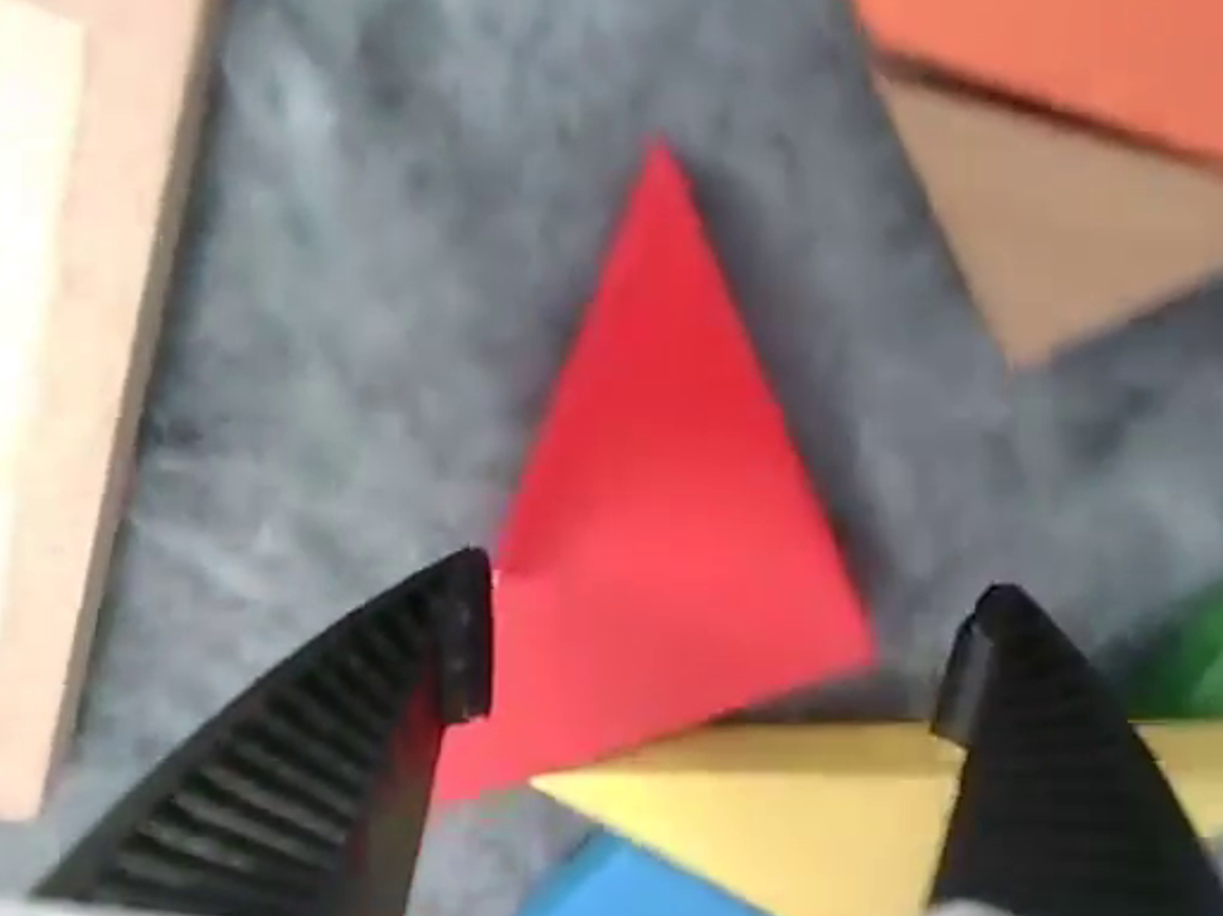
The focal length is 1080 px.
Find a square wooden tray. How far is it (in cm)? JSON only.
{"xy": [1, 25], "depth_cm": 10.8}
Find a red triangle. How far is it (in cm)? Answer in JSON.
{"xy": [675, 590], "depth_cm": 13.0}
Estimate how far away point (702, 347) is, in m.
0.11
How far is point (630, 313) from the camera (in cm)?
11.3
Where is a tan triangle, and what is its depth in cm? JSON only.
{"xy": [1076, 227], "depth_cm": 10.6}
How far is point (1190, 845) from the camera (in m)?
0.08
